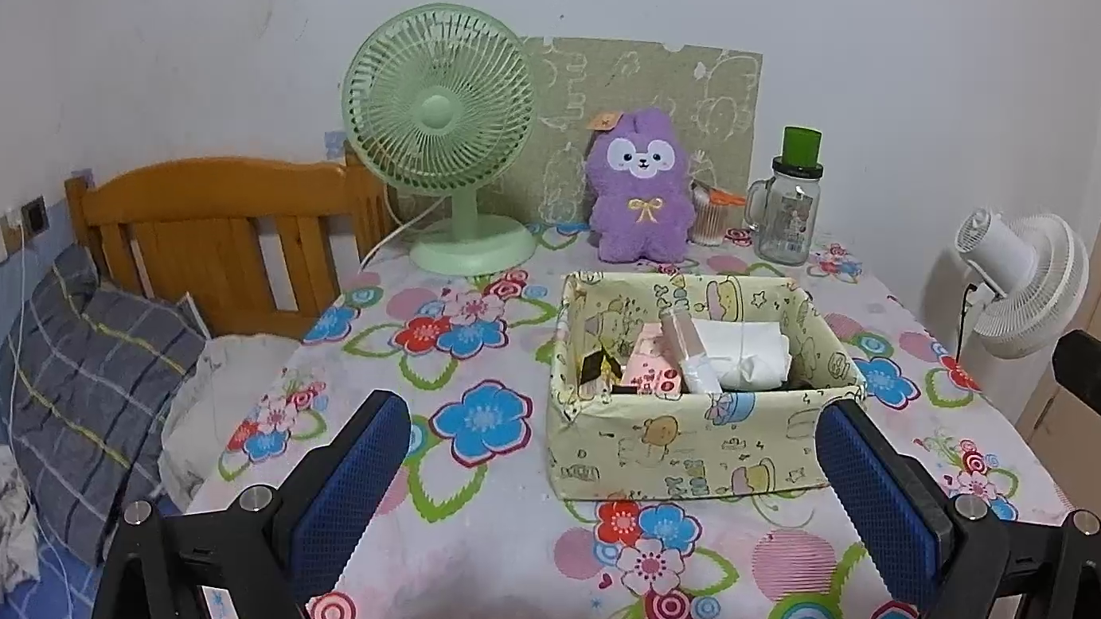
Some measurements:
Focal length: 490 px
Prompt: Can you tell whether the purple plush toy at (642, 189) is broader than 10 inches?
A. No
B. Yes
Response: A. No

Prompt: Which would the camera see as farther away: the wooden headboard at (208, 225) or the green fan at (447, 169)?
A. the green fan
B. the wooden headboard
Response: B. the wooden headboard

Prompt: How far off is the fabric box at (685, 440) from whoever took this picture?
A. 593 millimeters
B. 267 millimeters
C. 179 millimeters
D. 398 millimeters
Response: B. 267 millimeters

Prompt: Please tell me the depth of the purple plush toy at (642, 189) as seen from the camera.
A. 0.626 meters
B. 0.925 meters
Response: A. 0.626 meters

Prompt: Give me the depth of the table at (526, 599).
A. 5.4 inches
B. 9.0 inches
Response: B. 9.0 inches

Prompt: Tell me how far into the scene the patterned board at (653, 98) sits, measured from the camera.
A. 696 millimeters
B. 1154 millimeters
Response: A. 696 millimeters

